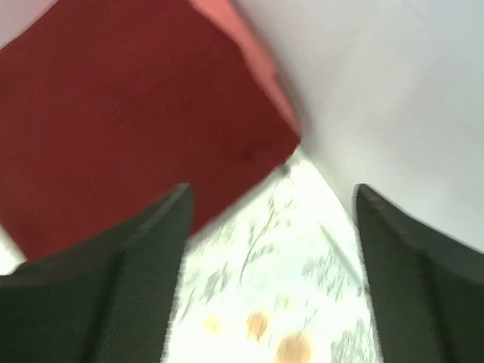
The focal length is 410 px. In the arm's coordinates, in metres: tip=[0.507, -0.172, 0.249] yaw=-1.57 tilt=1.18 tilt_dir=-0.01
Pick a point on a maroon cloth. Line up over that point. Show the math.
Maroon cloth: pixel (123, 99)
Where the gripper would land: (269, 241)
Offset right in the picture ≈ -0.112 m
Offset up in the picture ≈ 0.097 m
Picture right, in the arm's axes = (cos(yaw), sin(yaw)) = (cos(-1.57), sin(-1.57)) = (0.001, -1.000)
Picture up, in the arm's axes = (-sin(yaw), cos(yaw)) = (1.000, 0.001)
Move = offset right × picture right + offset up × picture up = -0.112 × (0.001, -1.000) + 0.097 × (1.000, 0.001) = (0.097, 0.112) m
Target = tip + move = (0.507, -0.172) + (0.097, 0.112) = (0.604, -0.060) m
Length of the move = √(0.097² + 0.112²) = 0.148 m
Already lined up (within 0.02 m)? 0.148 ≥ 0.02, so no
